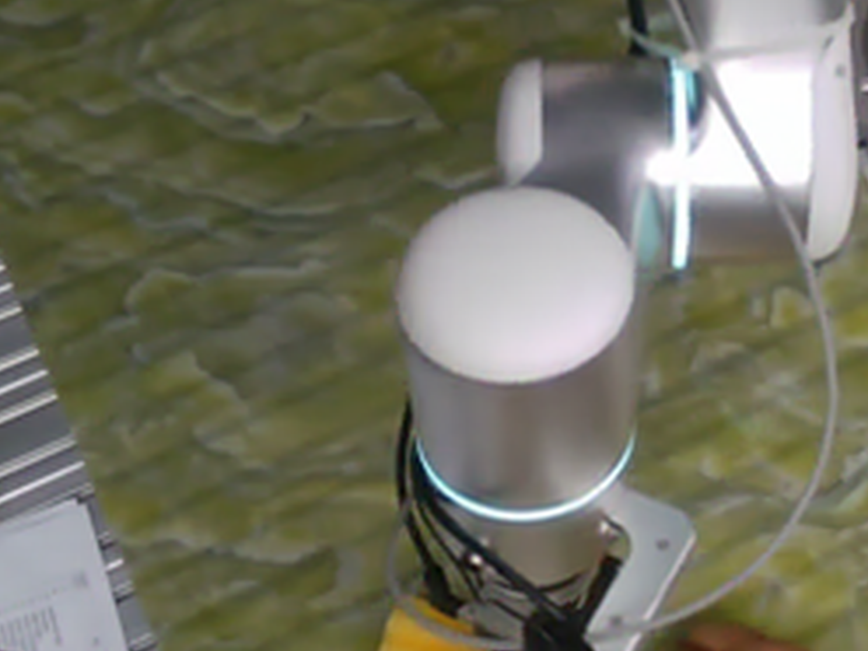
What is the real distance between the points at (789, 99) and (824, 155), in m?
0.03
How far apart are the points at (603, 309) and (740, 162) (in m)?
0.14
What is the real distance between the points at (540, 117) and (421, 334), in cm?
13.5
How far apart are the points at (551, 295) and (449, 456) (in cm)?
11.8
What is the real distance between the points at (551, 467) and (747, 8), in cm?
21.2
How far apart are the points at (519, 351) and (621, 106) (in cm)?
15.4
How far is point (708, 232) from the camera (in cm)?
72.6
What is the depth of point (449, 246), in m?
0.60
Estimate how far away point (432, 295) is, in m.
0.59
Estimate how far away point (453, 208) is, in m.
0.61
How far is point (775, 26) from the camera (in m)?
0.69
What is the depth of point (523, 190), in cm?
61.3
